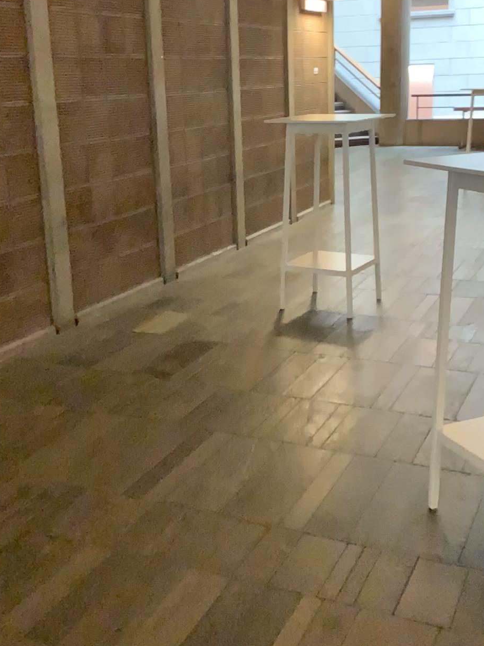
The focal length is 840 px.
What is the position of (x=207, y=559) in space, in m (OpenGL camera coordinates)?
(-0.11, -0.73, -2.66)

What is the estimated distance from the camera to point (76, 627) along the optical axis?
7.77ft

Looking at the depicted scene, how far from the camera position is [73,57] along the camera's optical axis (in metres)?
4.84

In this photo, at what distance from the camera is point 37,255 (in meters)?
4.73

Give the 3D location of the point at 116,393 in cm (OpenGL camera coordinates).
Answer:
(-59, -33, -399)

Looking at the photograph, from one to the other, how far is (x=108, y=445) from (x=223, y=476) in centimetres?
56

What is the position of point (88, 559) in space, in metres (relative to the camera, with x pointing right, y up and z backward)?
(-0.47, -0.73, -2.68)

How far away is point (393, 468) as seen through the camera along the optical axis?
3196mm

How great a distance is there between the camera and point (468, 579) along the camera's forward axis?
250cm

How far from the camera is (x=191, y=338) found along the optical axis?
4689 millimetres

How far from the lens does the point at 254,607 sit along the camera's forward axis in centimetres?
243

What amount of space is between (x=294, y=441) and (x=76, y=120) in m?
2.49

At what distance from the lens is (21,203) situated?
4.58 m

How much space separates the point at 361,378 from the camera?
412 cm
